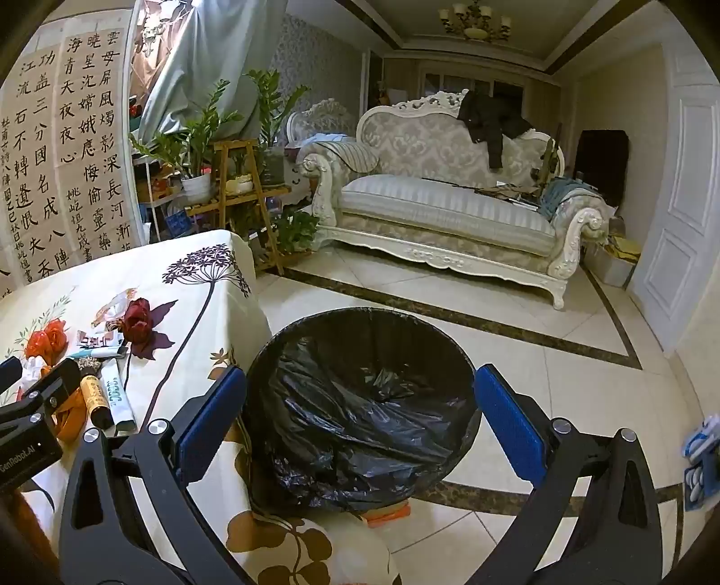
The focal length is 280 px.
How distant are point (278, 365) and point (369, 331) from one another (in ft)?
0.483

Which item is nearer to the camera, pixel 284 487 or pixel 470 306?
pixel 284 487

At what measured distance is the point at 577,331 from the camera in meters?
1.197

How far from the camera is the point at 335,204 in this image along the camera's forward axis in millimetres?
1628

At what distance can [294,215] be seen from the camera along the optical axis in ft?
5.129

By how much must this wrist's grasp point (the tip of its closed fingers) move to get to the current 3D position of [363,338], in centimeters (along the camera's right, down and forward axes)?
(0.3, 3.7, 29.2)

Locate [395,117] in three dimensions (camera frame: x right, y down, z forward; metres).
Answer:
(0.275, -1.361, 1.874)

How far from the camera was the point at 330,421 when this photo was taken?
0.303 meters

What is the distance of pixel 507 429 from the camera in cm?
7.6

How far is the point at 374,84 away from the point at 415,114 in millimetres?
3331

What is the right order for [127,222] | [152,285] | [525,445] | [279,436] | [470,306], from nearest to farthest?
1. [525,445]
2. [279,436]
3. [152,285]
4. [127,222]
5. [470,306]

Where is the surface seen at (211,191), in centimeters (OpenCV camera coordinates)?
(-72.1, -48.1, 114.3)

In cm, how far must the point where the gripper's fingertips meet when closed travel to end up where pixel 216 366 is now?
15.3

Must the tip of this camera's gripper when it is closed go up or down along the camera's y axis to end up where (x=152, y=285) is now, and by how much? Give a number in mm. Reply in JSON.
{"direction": "up", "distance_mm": 43}

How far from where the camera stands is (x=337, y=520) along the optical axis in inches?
9.08

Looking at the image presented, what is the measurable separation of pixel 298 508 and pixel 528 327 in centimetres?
139.6

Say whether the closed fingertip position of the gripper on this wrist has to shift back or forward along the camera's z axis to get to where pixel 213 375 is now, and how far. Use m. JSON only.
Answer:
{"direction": "forward", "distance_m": 0.073}

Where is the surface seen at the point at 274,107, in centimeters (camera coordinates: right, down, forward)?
(-43.9, -93.0, 114.3)

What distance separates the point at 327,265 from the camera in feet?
5.464

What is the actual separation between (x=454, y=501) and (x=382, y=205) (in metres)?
1.405

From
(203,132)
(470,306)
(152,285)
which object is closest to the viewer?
(152,285)

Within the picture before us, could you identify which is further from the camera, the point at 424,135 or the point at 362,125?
the point at 362,125

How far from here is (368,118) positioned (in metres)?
1.969

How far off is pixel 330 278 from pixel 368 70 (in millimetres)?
4397

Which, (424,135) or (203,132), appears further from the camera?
(424,135)

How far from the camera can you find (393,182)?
4.999ft

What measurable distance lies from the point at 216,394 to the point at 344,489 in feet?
0.574
